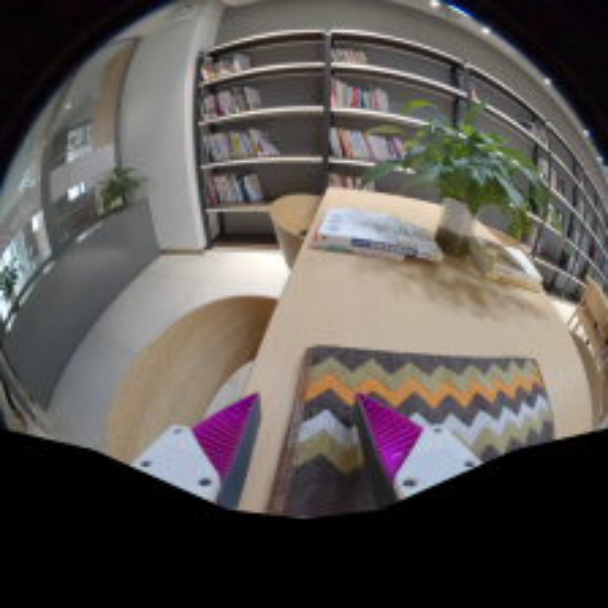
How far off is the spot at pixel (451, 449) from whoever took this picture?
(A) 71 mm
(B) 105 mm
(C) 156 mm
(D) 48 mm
A

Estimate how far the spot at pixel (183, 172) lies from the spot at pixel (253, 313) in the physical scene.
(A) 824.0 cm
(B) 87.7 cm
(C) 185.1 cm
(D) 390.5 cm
C

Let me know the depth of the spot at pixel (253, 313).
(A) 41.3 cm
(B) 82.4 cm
A

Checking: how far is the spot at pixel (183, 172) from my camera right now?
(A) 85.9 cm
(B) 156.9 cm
B

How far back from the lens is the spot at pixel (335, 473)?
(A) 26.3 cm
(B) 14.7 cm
B

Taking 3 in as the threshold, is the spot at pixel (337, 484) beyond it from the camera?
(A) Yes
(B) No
A

